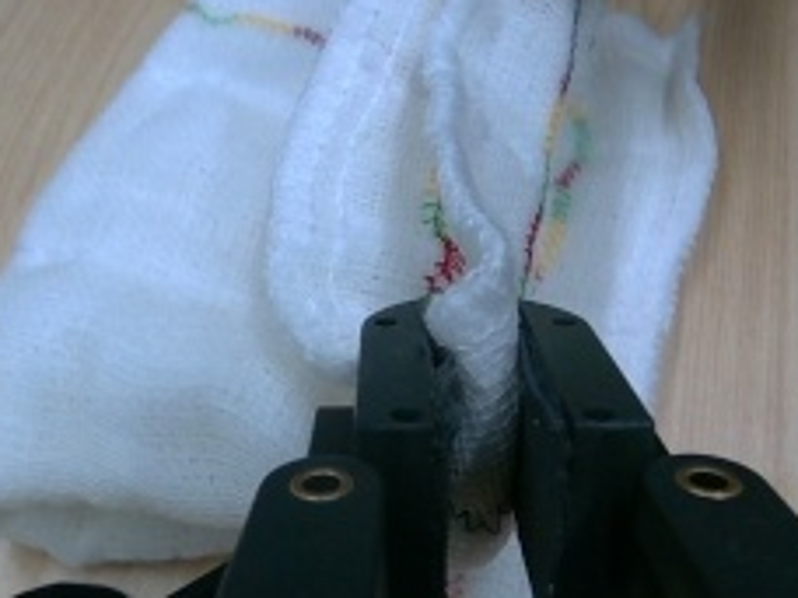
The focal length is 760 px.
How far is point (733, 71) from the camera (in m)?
0.198
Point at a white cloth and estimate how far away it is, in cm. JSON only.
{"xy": [201, 319], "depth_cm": 10.9}
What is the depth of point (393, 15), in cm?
11.4
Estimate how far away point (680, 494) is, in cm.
7.2
